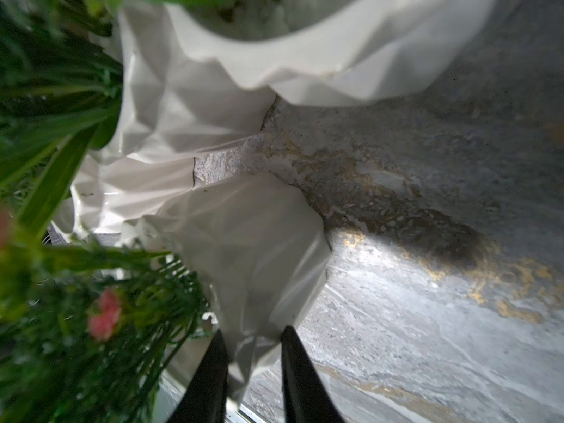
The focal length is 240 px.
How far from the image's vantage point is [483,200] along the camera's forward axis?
0.338 ft

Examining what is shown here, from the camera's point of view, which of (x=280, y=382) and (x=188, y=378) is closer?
(x=188, y=378)

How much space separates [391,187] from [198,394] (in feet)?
0.35

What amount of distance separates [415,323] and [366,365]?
0.04m

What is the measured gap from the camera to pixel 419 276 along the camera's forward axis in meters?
0.12

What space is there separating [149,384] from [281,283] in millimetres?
55

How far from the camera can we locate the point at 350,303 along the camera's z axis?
0.476 ft

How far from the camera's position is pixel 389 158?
0.11 m

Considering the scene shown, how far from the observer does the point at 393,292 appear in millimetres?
131

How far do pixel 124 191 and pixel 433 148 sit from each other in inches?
6.42

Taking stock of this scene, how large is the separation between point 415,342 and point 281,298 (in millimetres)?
84

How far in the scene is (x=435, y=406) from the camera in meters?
0.14

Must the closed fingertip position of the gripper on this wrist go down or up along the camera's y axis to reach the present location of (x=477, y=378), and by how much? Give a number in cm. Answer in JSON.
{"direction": "down", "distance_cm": 2.4}

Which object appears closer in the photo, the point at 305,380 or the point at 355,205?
the point at 305,380

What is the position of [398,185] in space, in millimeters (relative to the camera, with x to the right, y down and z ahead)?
(53, -11, 116)

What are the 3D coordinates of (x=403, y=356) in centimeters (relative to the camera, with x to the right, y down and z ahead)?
(6.5, 7.4, 13.8)

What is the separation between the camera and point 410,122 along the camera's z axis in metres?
0.11

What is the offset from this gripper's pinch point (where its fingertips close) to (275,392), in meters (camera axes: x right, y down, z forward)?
(0.002, 0.094, 0.108)

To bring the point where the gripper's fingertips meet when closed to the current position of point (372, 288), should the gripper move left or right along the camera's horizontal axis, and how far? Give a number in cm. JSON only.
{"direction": "right", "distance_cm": 5.8}

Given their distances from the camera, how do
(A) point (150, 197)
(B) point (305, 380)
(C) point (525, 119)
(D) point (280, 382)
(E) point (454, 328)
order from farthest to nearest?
(D) point (280, 382) > (A) point (150, 197) > (E) point (454, 328) > (C) point (525, 119) > (B) point (305, 380)

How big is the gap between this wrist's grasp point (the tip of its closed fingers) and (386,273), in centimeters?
7.4

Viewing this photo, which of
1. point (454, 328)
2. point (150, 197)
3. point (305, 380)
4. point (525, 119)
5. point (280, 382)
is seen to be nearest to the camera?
point (305, 380)

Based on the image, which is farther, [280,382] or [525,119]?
[280,382]

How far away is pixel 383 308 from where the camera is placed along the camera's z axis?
13.6cm

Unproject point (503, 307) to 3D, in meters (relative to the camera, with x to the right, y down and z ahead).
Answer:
(0.092, 0.037, 0.110)

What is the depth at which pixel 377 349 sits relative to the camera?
5.70 inches

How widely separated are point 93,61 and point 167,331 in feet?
0.27
